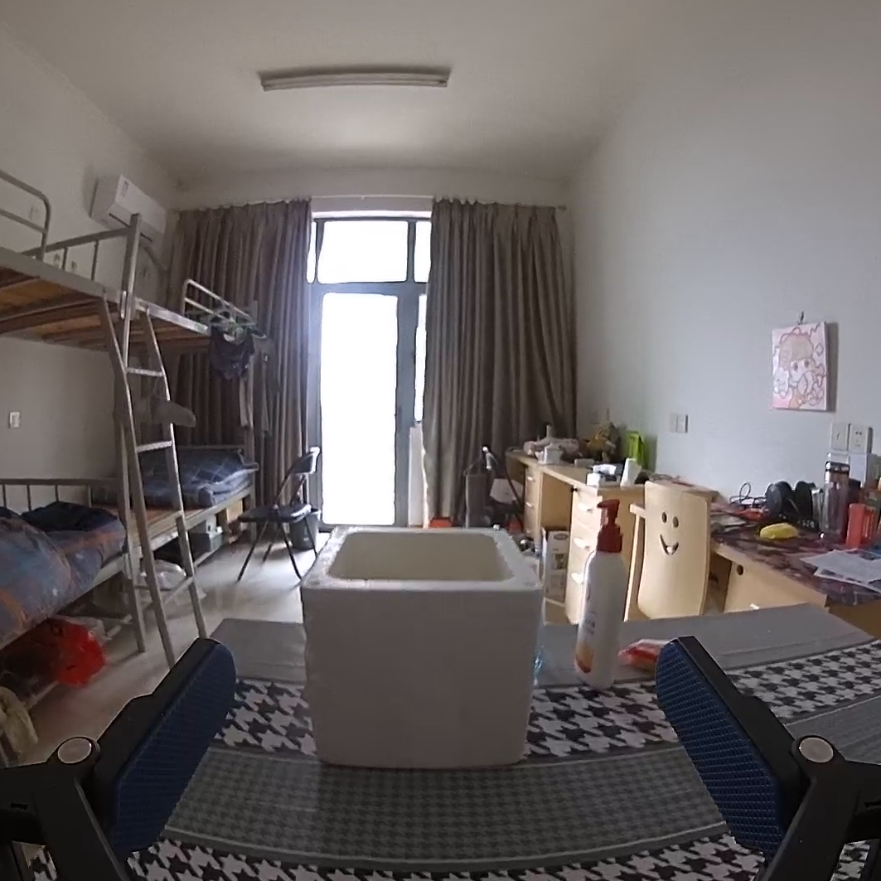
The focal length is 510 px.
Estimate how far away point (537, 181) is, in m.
3.704
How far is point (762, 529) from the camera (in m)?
1.147
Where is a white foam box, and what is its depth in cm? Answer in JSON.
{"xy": [423, 624], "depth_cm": 34.7}
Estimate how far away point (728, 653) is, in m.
0.554
